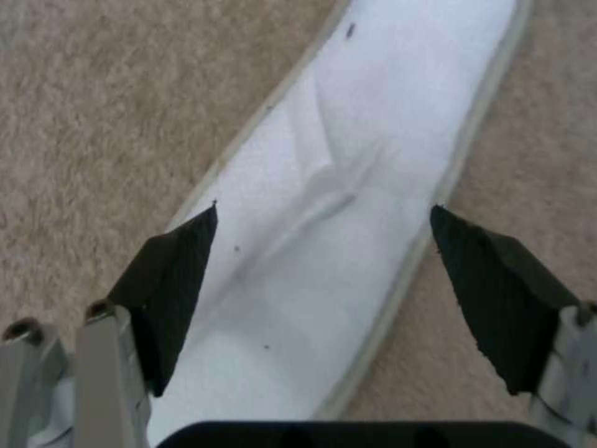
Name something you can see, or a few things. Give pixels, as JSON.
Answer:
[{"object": "slipper", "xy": [347, 186]}]

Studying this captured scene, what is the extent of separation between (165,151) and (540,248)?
7.69 inches

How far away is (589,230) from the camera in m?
0.137

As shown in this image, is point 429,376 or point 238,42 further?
point 238,42

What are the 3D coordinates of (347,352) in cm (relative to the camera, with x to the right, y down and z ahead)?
(2.3, 4.6, 14.3)

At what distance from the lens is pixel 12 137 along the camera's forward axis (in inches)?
7.05

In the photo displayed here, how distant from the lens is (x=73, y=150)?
17.3cm

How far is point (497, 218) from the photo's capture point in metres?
0.143

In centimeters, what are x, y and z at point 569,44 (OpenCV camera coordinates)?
(13.5, -6.7, 14.7)

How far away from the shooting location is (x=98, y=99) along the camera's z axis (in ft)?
0.574

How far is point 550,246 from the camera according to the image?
139 mm

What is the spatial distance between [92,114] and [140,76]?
0.034 metres

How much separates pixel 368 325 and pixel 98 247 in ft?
0.490

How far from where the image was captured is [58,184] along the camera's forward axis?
0.172 metres

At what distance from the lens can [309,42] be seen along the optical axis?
0.162 m

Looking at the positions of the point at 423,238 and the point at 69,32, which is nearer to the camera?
the point at 423,238

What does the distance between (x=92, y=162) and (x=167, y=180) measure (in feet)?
0.160
